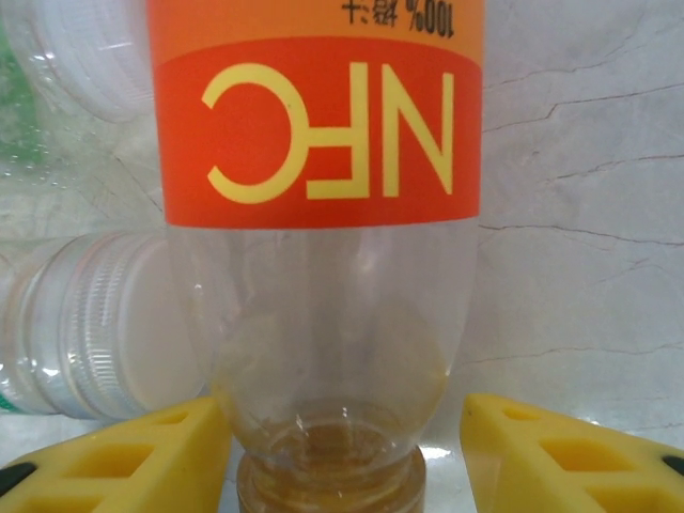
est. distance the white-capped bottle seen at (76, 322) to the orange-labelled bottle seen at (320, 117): 5.8 cm
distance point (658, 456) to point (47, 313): 10.4 cm
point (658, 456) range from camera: 6.2 cm
